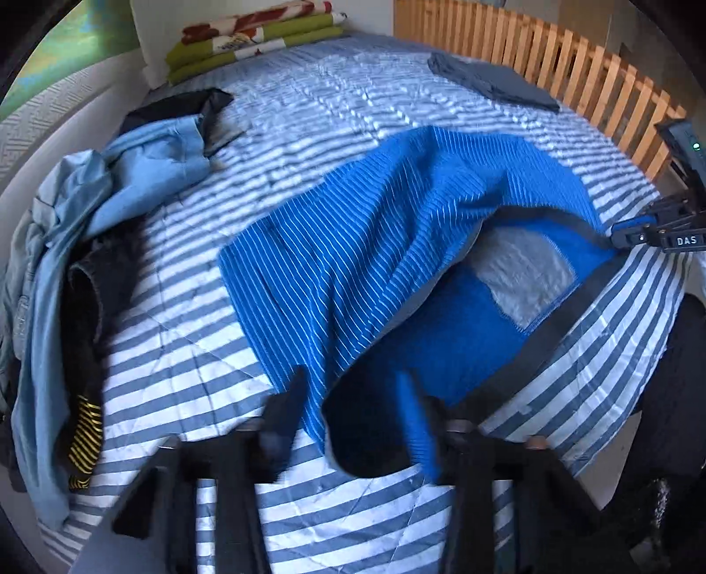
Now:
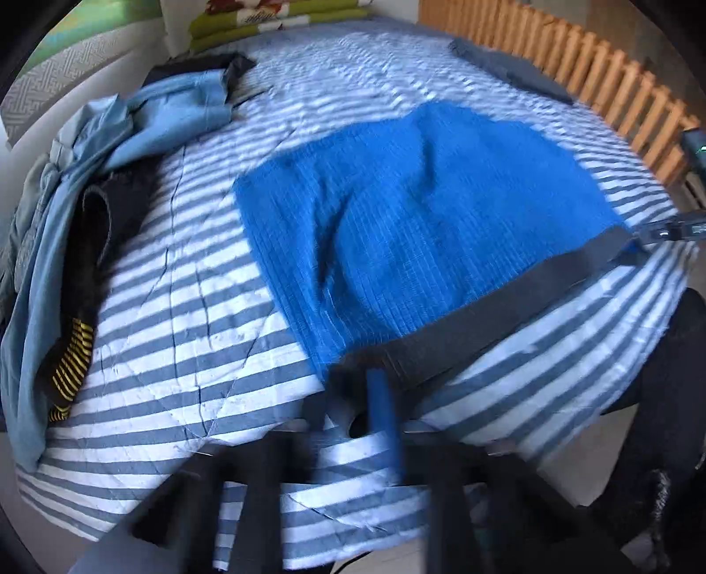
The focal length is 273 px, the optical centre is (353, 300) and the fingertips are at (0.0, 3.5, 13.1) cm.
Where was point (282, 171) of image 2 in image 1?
[267, 236]
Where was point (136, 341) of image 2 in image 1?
[145, 423]
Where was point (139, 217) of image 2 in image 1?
[128, 289]
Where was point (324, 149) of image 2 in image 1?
[308, 204]
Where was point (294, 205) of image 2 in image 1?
[283, 276]
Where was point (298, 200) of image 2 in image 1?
[287, 270]
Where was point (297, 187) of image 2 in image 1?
[284, 254]
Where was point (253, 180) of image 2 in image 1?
[237, 250]
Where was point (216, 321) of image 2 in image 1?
[221, 408]
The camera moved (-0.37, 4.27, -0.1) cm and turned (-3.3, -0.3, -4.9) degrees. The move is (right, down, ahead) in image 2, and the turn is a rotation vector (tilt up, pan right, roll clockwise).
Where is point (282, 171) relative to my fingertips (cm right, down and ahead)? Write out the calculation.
Same point in image 1: (267, 236)
Lens distortion: too large to triangulate
Depth ≈ 21.1 cm
Right of the camera ≈ -6.2 cm
Down from the camera ≈ -11.2 cm
From the fingertips = (right, down, depth) - fingertips = (-6.2, -11.2, 21.1) - (0.0, 3.5, 13.1) = (-6.2, -14.7, 8.0) cm
Between the fingers? no
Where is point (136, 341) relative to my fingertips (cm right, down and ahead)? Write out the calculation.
Same point in image 1: (145, 423)
Lens distortion: too large to triangulate
Depth ≈ 15.7 cm
Right of the camera ≈ -16.6 cm
Down from the camera ≈ 3.1 cm
From the fingertips = (right, down, depth) - fingertips = (-16.6, 3.1, 15.7) - (0.0, 3.5, 13.1) = (-16.6, -0.4, 2.6) cm
Between the fingers? no
